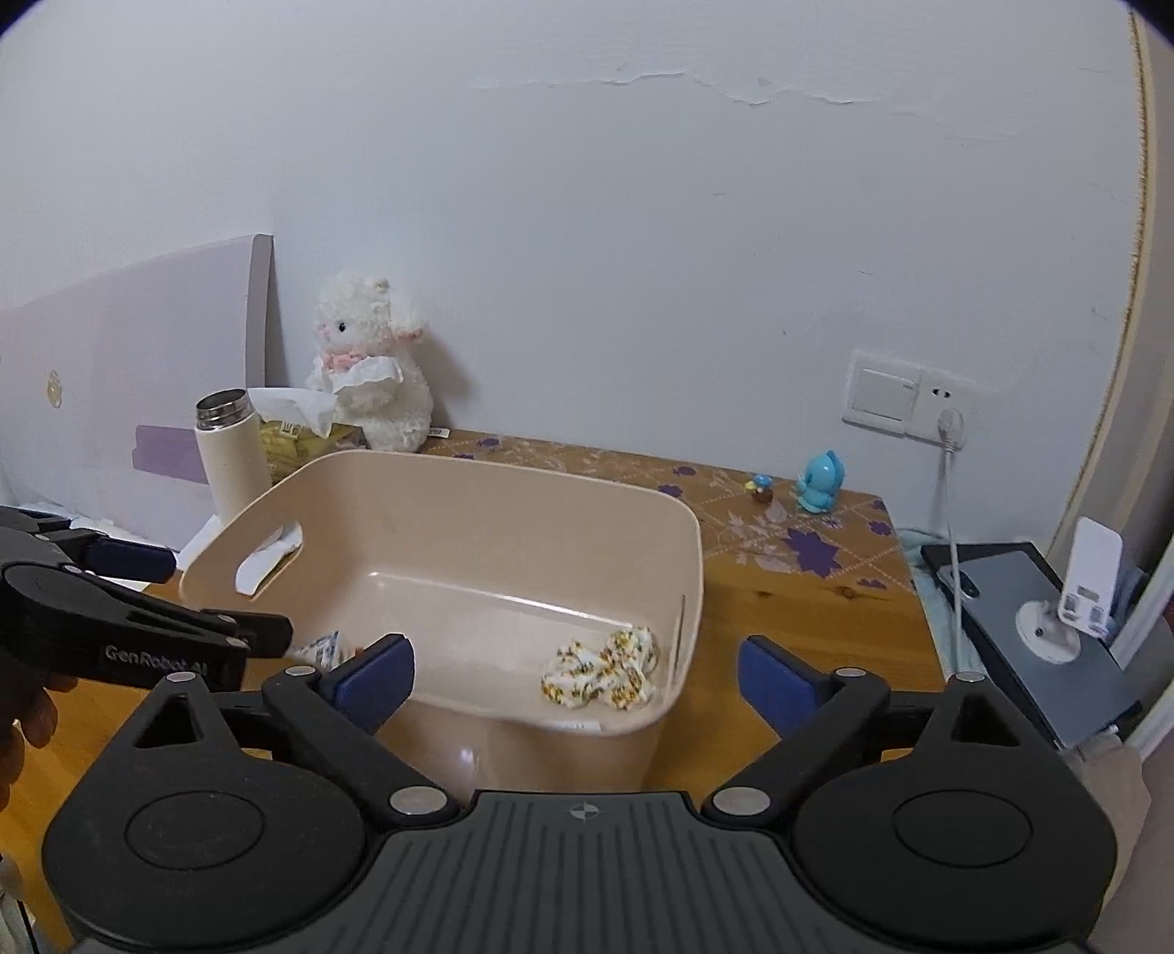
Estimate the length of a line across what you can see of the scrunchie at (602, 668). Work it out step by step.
Physical size: about 7.4 cm
Edge pixels: (547, 669), (655, 669)
Size in pixels = 655 - 547 = 108 px
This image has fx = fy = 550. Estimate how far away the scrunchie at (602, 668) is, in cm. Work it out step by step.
Depth = focal length * physical size / size in pixels = 550 * 7.4 / 108 = 37.7 cm
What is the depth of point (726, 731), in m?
0.341
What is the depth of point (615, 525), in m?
0.383
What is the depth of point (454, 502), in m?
0.407
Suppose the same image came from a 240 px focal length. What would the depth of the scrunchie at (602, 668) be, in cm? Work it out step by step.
Depth = focal length * physical size / size in pixels = 240 * 7.4 / 108 = 16.4 cm
